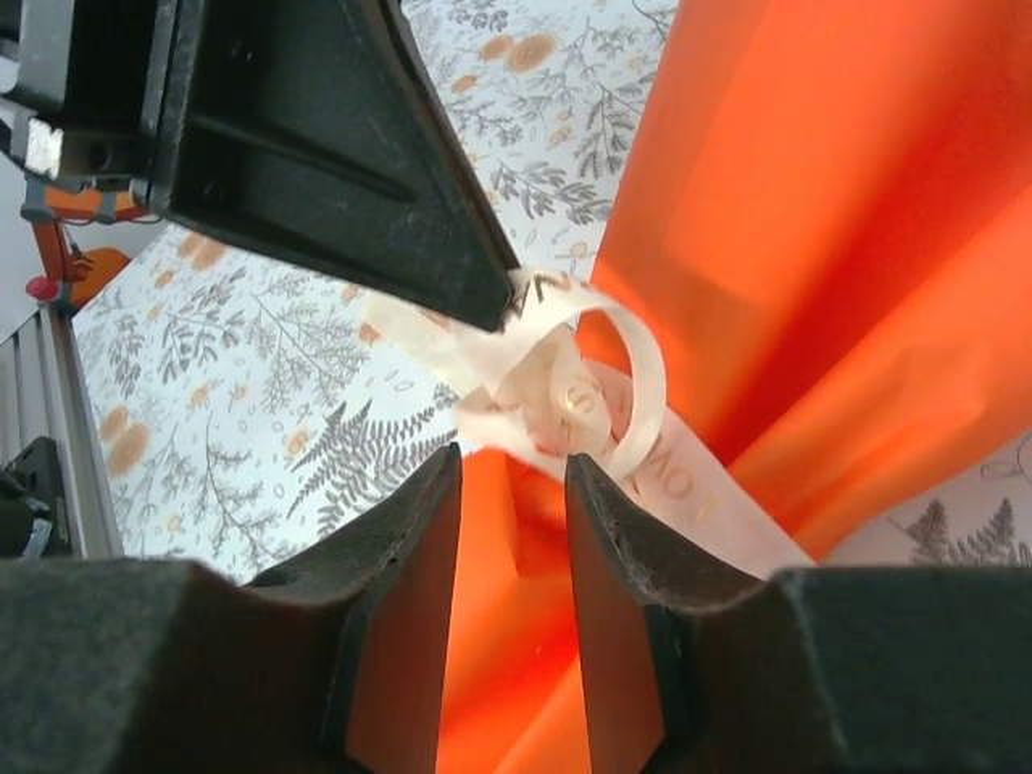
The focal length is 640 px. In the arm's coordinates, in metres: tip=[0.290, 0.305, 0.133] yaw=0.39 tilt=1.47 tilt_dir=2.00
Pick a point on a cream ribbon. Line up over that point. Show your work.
Cream ribbon: pixel (542, 403)
Where the gripper would land: (652, 595)
Offset right in the picture ≈ 0.003 m
Offset up in the picture ≈ 0.024 m
Picture right, in the arm's axes = (cos(yaw), sin(yaw)) = (cos(0.39), sin(0.39)) = (0.925, 0.380)
Picture up, in the arm's axes = (-sin(yaw), cos(yaw)) = (-0.380, 0.925)
Move = offset right × picture right + offset up × picture up = 0.003 × (0.925, 0.380) + 0.024 × (-0.380, 0.925) = (-0.006, 0.023) m
New position = tip + move = (0.290, 0.305) + (-0.006, 0.023) = (0.284, 0.328) m
Length of the move = √((-0.006)² + 0.023²) = 0.024 m
Already lined up (within 0.02 m)? 0.024 ≥ 0.02, so no
